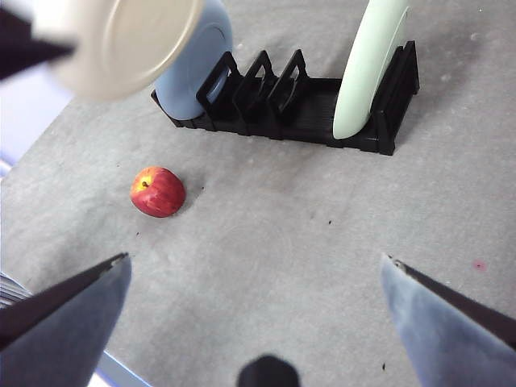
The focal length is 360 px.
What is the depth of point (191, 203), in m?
0.55
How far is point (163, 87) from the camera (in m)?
0.51
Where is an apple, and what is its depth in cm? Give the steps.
Location: (158, 193)
Edges: (136, 175), (178, 209)
Size in pixels = √((178 - 136)² + (209 - 175)²) = 54 px
Actual size ≈ 7.7 cm
Depth = focal length × actual size / size in pixels = 360 × 7.7 / 54 = 51.3 cm
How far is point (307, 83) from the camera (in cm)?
56.0
